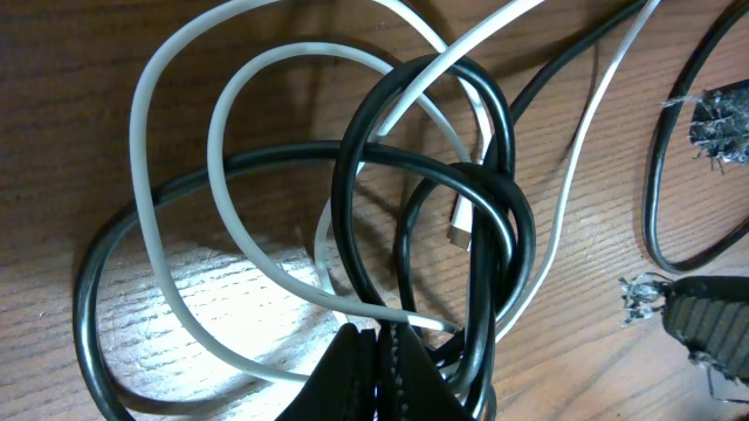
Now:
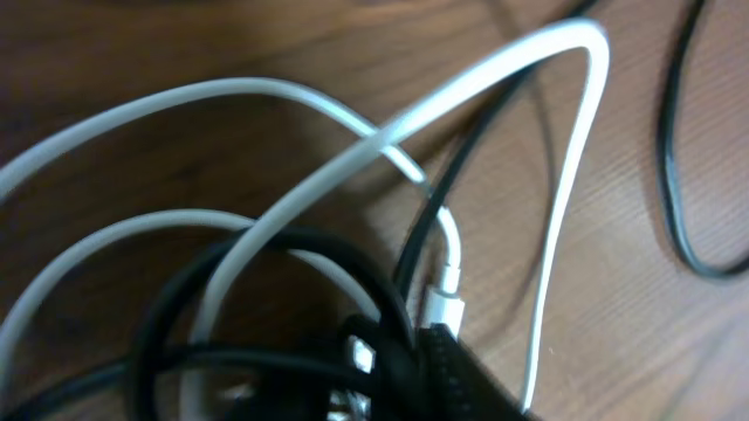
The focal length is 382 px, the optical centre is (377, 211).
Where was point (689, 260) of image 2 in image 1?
[653, 249]
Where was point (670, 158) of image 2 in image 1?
[661, 160]
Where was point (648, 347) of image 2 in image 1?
[606, 314]
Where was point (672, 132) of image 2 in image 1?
[667, 140]
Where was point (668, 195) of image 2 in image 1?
[652, 192]
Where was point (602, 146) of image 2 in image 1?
[614, 138]
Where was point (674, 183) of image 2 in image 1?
[659, 182]
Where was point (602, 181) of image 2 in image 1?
[607, 166]
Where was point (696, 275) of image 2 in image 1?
[655, 265]
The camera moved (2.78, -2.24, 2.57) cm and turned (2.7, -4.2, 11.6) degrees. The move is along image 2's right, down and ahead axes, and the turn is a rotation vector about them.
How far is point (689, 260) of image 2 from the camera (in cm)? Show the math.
Same point in image 1: (653, 249)
Lens distortion: small
With the camera's turn undone = (653, 249) rotated by (-2.7, 4.2, -11.6) degrees = (703, 207)
Parallax in y = 207 - 260 = -53 px
Pixels from centre = 207 - 211 = -4 px
Depth = (focal length * move down - pixels from centre * move ahead) / parallax = (382 * (-2.24) - (-4) * 2.57) / (-53) = (-855.68 - (-10.28)) / (-53) = -845.4 / (-53) = 16.0 cm
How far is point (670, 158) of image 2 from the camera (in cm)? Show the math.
Same point in image 1: (661, 160)
Lens distortion: small
With the camera's turn undone = (661, 160) rotated by (-2.7, 4.2, -11.6) degrees = (689, 114)
Parallax in y = 114 - 158 = -44 px
Pixels from centre = 114 - 211 = -97 px
Depth = (focal length * move down - pixels from centre * move ahead) / parallax = (382 * (-2.24) - (-97) * 2.57) / (-44) = (-855.68 - (-249.29)) / (-44) = -606.39 / (-44) = 13.8 cm
